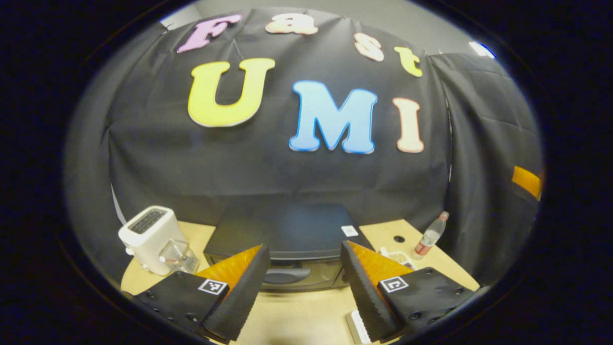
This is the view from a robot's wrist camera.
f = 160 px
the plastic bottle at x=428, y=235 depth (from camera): 365 mm
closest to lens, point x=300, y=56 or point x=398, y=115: point x=300, y=56
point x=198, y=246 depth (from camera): 394 mm
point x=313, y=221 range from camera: 353 mm
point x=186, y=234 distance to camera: 432 mm
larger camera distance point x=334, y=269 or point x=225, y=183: point x=225, y=183
